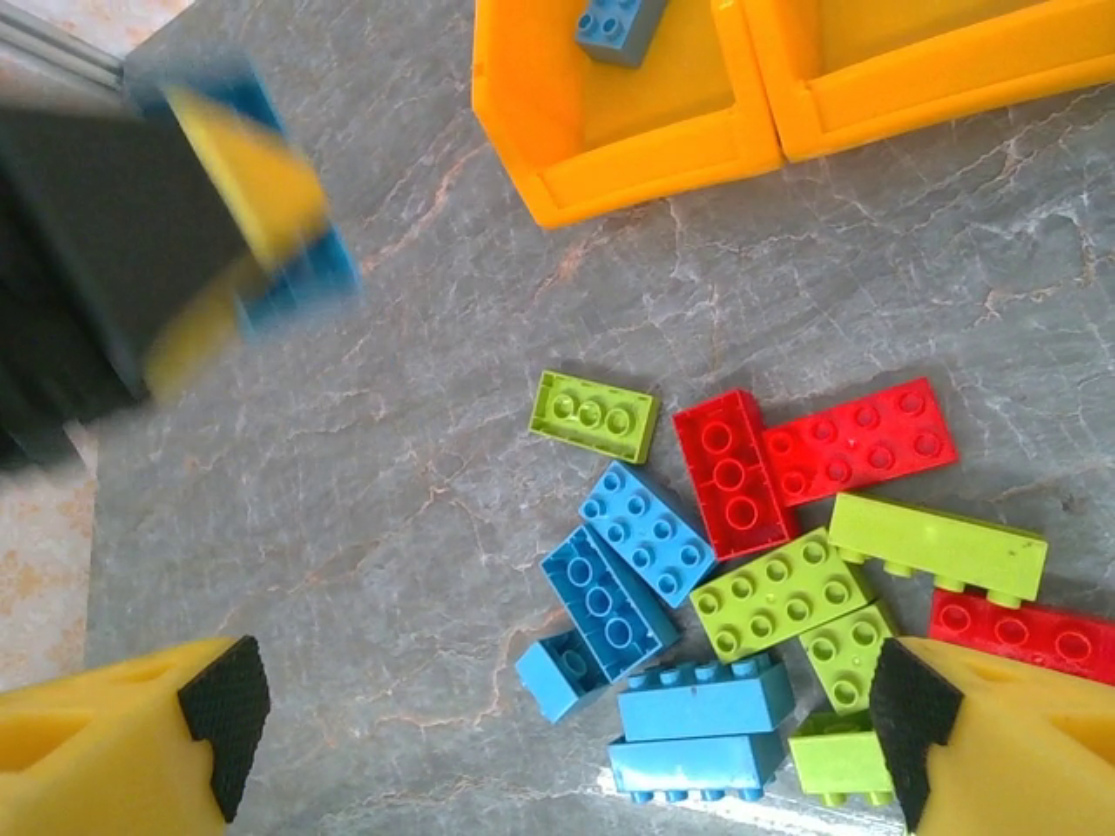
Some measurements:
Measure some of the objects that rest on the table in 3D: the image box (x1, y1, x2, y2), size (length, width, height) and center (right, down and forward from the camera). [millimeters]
- red toy brick: [674, 390, 798, 561]; [64, 36, 23]; [77, 24, 285] mm

